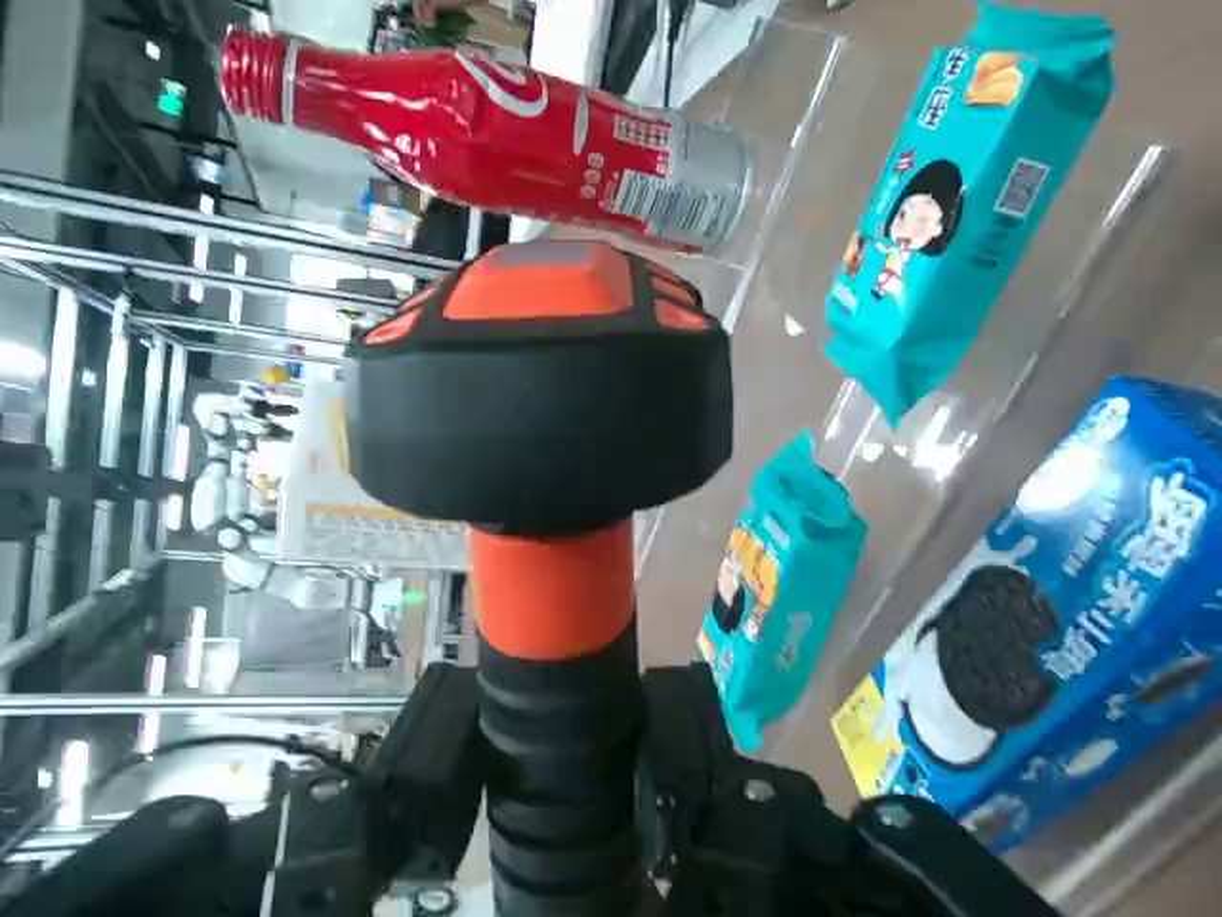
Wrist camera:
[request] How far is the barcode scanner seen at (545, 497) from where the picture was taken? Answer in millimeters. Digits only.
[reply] 89
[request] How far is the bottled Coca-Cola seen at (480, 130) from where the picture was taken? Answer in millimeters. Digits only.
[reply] 251
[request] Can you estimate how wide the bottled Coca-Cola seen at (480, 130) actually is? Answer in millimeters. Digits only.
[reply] 50
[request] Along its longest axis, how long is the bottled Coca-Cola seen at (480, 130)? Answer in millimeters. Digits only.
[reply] 185
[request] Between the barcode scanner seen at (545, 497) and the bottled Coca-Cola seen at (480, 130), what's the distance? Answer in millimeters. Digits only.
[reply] 205
